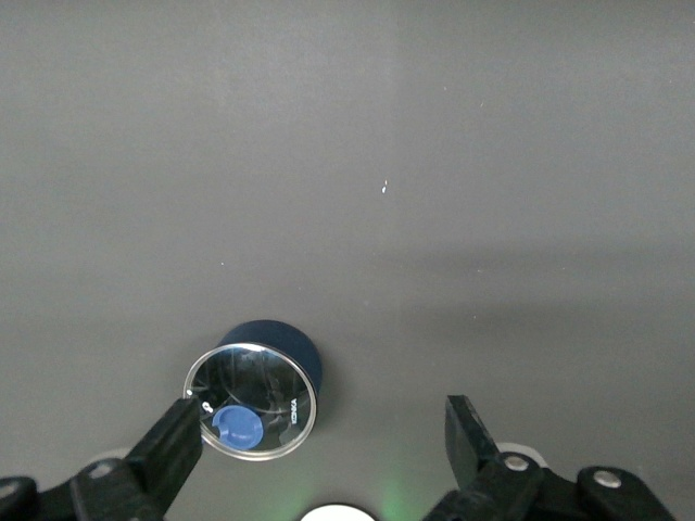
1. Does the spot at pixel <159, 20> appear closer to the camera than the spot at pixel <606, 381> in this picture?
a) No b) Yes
b)
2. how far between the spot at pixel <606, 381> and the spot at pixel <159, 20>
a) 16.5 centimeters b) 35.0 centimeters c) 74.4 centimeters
c)
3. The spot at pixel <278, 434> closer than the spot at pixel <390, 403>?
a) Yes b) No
a)
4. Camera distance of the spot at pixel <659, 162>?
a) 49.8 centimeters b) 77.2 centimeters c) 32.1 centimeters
a)
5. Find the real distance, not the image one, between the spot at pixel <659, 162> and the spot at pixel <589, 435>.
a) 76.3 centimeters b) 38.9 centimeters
b)
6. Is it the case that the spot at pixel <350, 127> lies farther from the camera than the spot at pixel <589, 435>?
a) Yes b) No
b)
